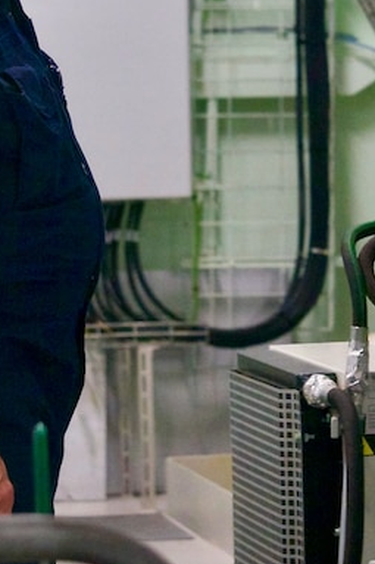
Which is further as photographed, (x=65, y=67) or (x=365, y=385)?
(x=65, y=67)

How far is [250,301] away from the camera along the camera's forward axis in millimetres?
6106

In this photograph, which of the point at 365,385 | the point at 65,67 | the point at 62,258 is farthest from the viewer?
the point at 65,67

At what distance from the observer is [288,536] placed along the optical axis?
130 inches

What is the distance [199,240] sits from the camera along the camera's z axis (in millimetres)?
6065

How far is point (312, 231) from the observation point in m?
5.99

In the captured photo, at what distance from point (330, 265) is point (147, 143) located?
2.74ft

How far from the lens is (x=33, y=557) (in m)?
0.91

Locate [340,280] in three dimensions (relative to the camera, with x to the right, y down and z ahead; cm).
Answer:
(57, -1, 613)

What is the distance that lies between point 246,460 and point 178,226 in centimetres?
260

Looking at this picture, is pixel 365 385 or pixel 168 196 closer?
pixel 365 385

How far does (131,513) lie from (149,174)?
1.16m

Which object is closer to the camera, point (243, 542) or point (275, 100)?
point (243, 542)

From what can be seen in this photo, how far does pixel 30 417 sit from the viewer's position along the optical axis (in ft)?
7.36

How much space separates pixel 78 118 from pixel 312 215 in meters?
0.93

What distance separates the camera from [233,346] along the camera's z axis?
6.01m

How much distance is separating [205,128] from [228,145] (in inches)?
4.2

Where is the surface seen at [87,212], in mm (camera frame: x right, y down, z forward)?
(-139, -96, 2318)

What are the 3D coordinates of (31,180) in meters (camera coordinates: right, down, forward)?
(-0.21, -0.13, 2.20)

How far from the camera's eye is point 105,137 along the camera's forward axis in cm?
575

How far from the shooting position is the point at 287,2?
6.00 meters

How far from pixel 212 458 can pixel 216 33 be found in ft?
5.32

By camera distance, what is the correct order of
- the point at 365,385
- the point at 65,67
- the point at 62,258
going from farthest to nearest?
the point at 65,67
the point at 365,385
the point at 62,258
